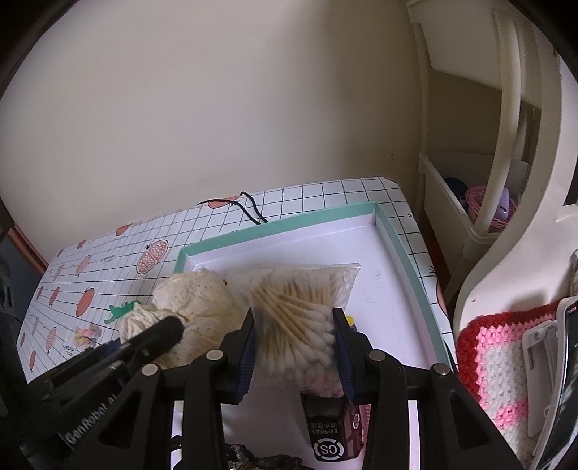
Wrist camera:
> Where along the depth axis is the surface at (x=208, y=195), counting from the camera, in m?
0.44 m from the camera.
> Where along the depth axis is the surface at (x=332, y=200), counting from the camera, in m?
0.29 m from the camera.
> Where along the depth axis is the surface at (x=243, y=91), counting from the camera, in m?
0.28 m from the camera.
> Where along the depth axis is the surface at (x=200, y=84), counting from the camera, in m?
0.26 m from the camera.
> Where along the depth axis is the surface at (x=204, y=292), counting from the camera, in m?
0.15 m from the camera.
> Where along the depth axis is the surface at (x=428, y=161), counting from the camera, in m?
0.29 m from the camera.
